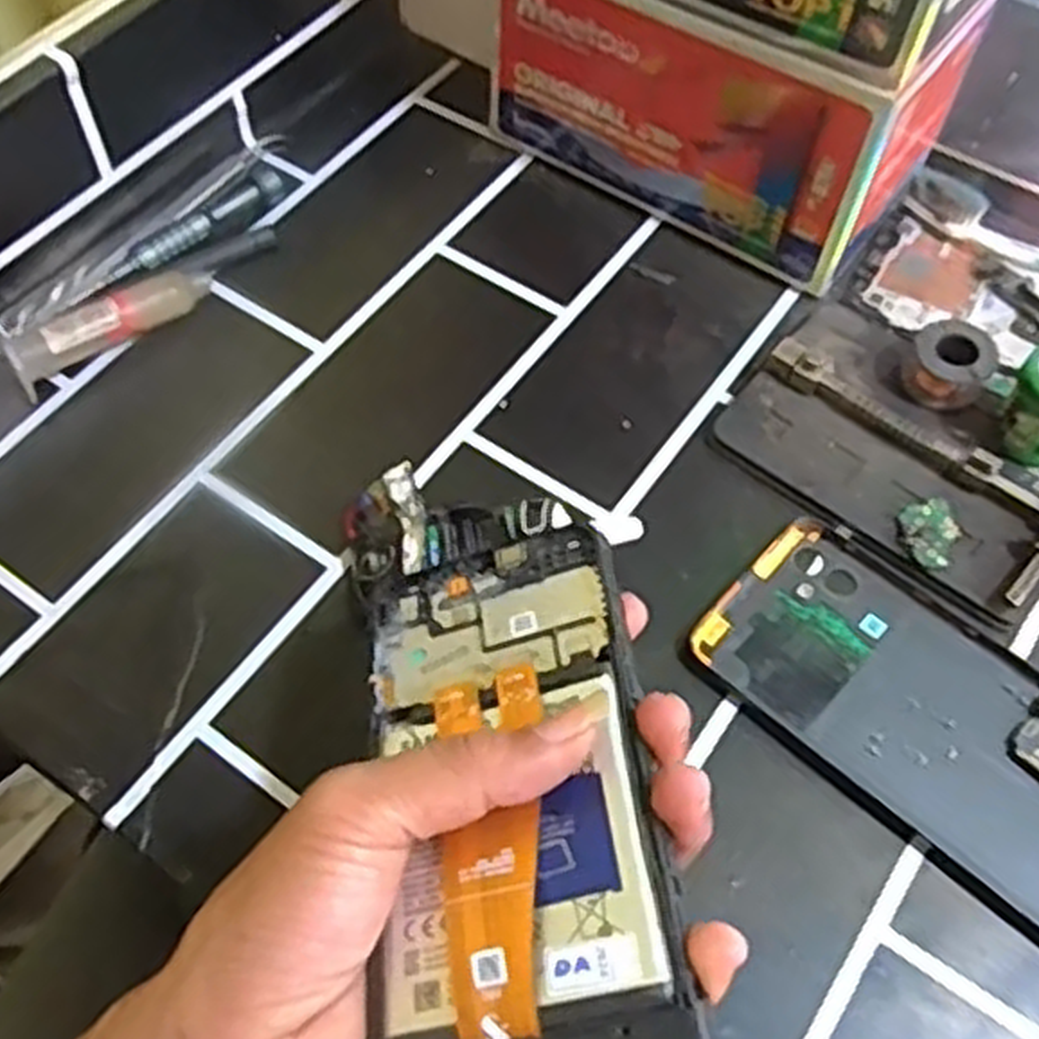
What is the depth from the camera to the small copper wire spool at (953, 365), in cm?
41.2
